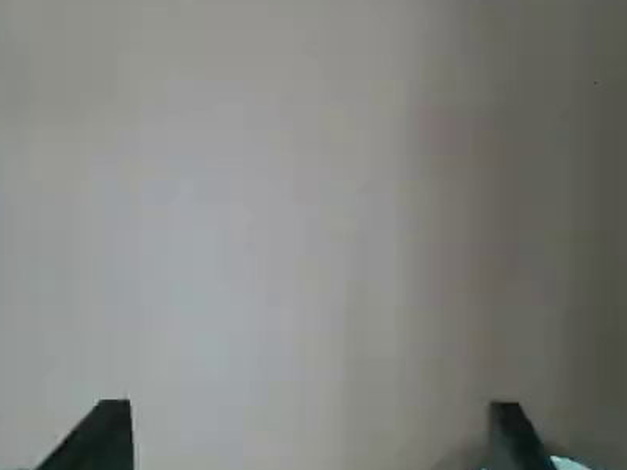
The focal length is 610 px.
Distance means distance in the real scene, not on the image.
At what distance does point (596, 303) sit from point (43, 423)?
1.942 ft

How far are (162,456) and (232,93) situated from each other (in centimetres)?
39.6

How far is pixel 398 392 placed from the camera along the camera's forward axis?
645 millimetres

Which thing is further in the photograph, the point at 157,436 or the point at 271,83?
the point at 157,436

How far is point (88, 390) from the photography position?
0.654 m

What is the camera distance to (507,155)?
587 mm

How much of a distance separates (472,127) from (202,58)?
270mm

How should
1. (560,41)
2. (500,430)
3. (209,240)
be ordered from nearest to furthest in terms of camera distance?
(500,430) → (560,41) → (209,240)

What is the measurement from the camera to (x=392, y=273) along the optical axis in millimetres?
623

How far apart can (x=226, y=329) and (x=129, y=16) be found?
0.327 meters

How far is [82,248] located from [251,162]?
20.0 centimetres

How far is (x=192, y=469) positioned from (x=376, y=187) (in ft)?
1.196

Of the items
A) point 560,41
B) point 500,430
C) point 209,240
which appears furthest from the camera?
point 209,240

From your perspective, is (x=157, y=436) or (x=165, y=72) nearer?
(x=165, y=72)

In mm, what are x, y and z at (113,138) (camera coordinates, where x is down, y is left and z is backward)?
(-98, 201, -620)

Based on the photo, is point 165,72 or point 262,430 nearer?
point 165,72

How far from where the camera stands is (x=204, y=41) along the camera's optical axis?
0.584 m

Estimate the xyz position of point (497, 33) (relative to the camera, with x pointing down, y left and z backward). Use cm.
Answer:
(-19.3, -17.6, -56.5)

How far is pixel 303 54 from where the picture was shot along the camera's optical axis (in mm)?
580

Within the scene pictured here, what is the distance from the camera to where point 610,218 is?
23.19 inches

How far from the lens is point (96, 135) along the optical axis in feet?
2.036

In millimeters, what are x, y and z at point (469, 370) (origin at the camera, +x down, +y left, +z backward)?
(141, -162, -629)

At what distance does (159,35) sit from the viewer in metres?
0.586
